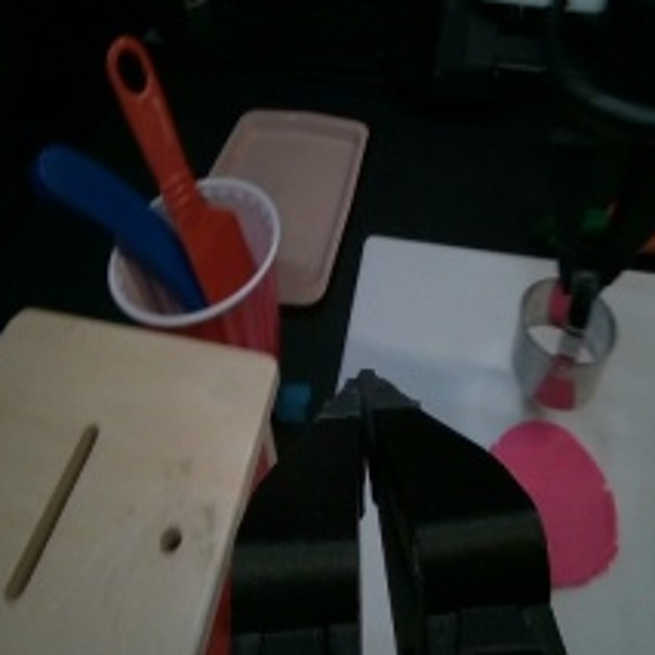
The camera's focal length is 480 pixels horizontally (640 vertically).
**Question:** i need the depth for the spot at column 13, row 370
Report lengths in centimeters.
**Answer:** It's 24.1cm away.

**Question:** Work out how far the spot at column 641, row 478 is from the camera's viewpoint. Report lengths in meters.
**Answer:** That's 0.295m.

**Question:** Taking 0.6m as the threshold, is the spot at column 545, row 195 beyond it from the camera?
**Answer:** no

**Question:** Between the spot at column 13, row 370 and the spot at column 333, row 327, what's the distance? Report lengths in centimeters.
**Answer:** Looks like 21.3cm.

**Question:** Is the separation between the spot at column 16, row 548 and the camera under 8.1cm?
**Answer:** no

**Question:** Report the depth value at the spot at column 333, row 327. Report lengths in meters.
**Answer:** 0.382m from the camera.

